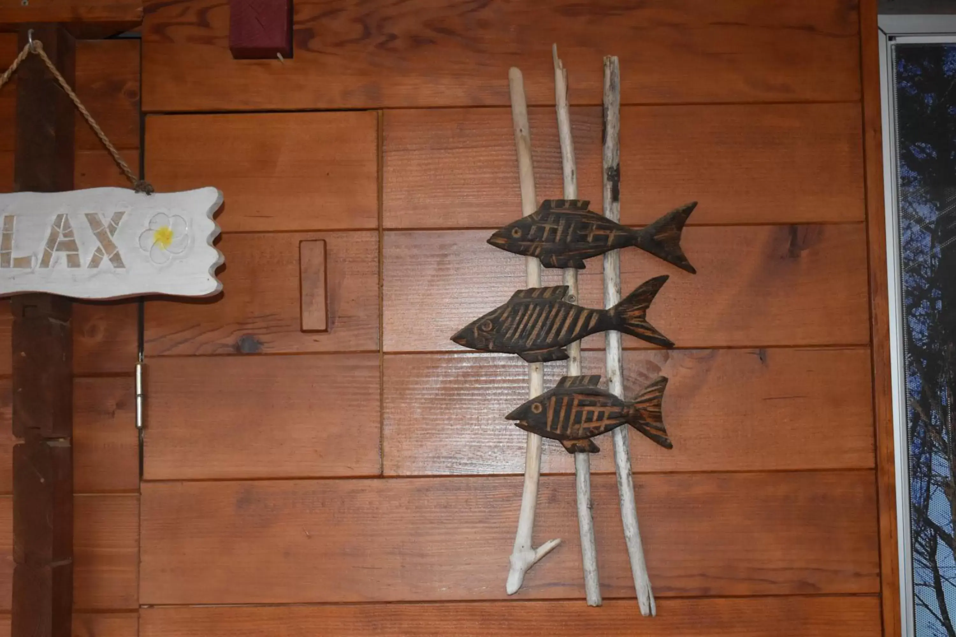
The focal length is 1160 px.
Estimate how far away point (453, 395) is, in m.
1.414
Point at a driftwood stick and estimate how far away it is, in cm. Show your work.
Pixel: (575, 346)
Endpoints: (555, 44), (590, 605)
Apparent span = √((590 - 555)² + (605 - 44)²) = 562 px
Physical span ≈ 66.9 cm
Distance = focal length · physical span / apparent span = 1160 · 66.9 / 562 = 138.1 cm
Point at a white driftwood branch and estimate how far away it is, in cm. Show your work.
Pixel: (614, 344)
Endpoints: (606, 57), (644, 615)
Apparent span = √((644 - 606)² + (615 - 57)²) = 559 px
Physical span ≈ 67.1 cm
Distance = focal length · physical span / apparent span = 1160 · 67.1 / 559 = 139.2 cm
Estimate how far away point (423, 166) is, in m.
1.432
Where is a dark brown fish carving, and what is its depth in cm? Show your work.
Pixel: (558, 322)
Endpoints: (451, 337), (646, 312)
Apparent span = √((646 - 451)² + (337 - 312)²) = 197 px
Physical span ≈ 23.5 cm
Distance = focal length · physical span / apparent span = 1160 · 23.5 / 197 = 138.4 cm
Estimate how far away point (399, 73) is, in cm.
144.3
